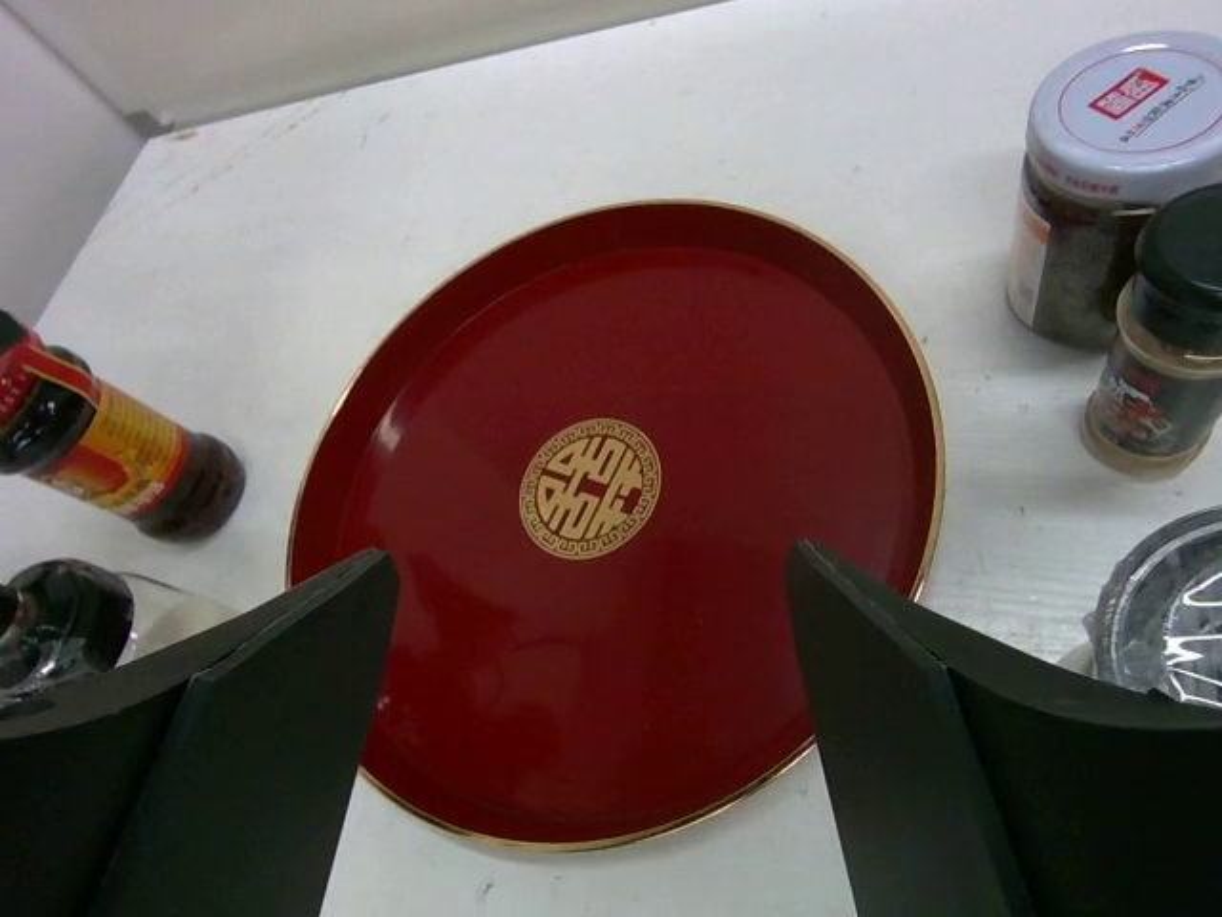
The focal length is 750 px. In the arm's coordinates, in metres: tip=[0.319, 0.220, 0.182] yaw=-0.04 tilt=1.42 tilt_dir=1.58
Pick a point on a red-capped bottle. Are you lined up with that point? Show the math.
Red-capped bottle: pixel (83, 438)
Spot straight below the gripper: (759, 721)
Offset right in the picture ≈ -0.287 m
Offset up in the picture ≈ 0.136 m
Picture right, in the arm's axes = (cos(yaw), sin(yaw)) = (cos(-0.04), sin(-0.04)) = (0.999, -0.040)
Picture up, in the arm's axes = (-sin(yaw), cos(yaw)) = (0.040, 0.999)
Move = offset right * picture right + offset up * picture up = -0.287 * (0.999, -0.040) + 0.136 * (0.040, 0.999) = (-0.281, 0.147) m
Goal = tip + move = (0.319, 0.220) + (-0.281, 0.147) = (0.038, 0.367) m
Distance to move = sqrt((-0.281)^2 + 0.147^2) = 0.317 m
Lined up (within 0.02 m)? 0.317 >= 0.02, so no
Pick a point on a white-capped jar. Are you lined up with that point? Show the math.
White-capped jar: pixel (1127, 119)
Spot straight below the gripper: (759, 721)
Offset right in the picture ≈ 0.151 m
Offset up in the picture ≈ 0.145 m
Picture right, in the arm's axes = (cos(yaw), sin(yaw)) = (cos(-0.04), sin(-0.04)) = (0.999, -0.040)
Picture up, in the arm's axes = (-sin(yaw), cos(yaw)) = (0.040, 0.999)
Move = offset right * picture right + offset up * picture up = 0.151 * (0.999, -0.040) + 0.145 * (0.040, 0.999) = (0.157, 0.139) m
Goal = tip + move = (0.319, 0.220) + (0.157, 0.139) = (0.476, 0.359) m
Distance to move = sqrt(0.157^2 + 0.139^2) = 0.210 m
Lined up (within 0.02 m)? 0.210 >= 0.02, so no
